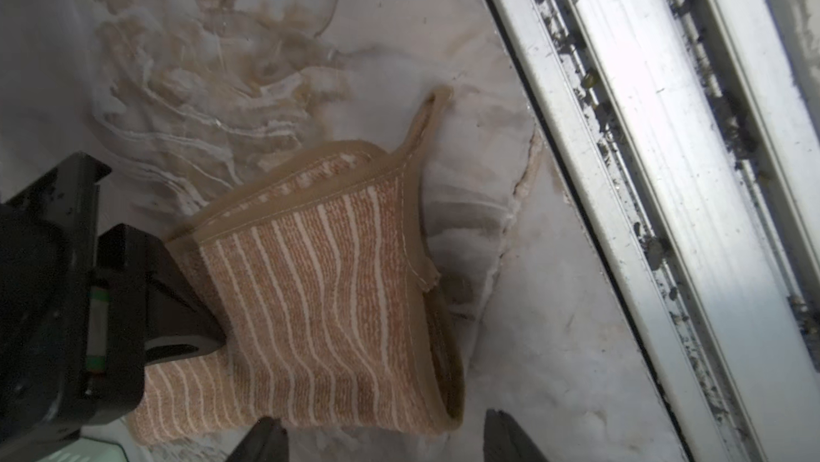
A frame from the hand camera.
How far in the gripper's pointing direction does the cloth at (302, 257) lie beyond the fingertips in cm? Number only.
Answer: 7.8
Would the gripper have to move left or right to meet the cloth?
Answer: left
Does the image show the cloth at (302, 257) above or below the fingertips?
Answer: above
